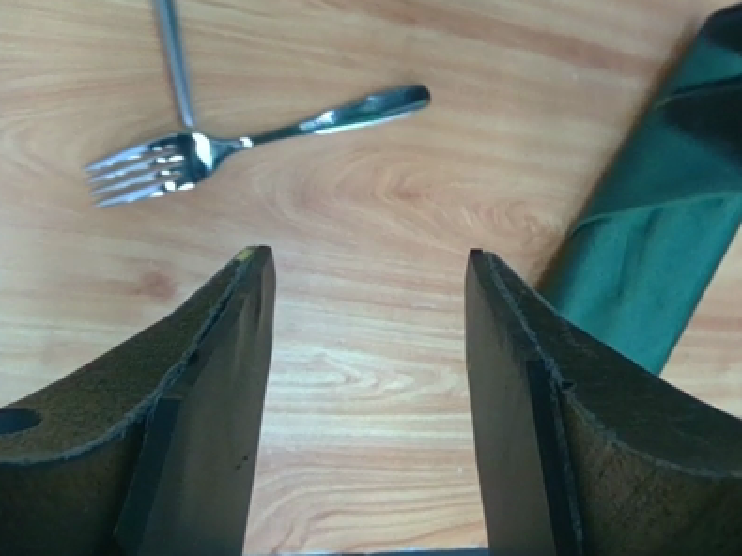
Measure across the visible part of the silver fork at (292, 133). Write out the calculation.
Actual span ≈ 16.7 cm
Edges: (89, 184), (429, 99)
Span in pixels = √((429 − 89)² + (184 − 99)²) = 350 px
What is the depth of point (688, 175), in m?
0.451
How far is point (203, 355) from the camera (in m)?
0.093
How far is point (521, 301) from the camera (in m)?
0.116
